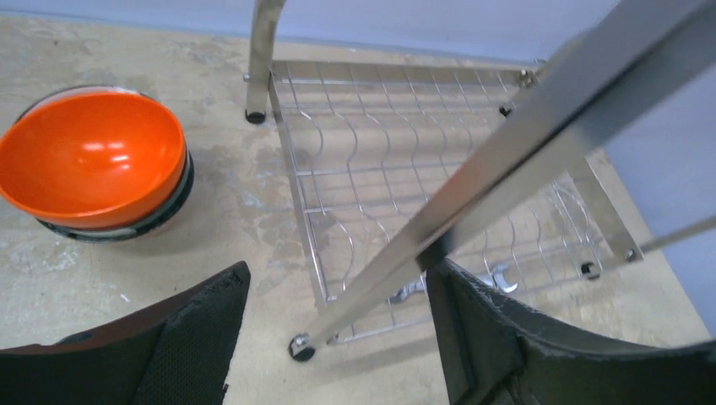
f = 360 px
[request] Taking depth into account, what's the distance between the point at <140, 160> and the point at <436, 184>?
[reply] 321 millimeters
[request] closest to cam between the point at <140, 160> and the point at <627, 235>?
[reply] the point at <140, 160>
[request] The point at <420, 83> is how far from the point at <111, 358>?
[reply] 527 millimeters
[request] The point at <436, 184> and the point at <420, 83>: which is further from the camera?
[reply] the point at <420, 83>
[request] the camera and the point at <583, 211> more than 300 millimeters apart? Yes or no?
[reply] yes
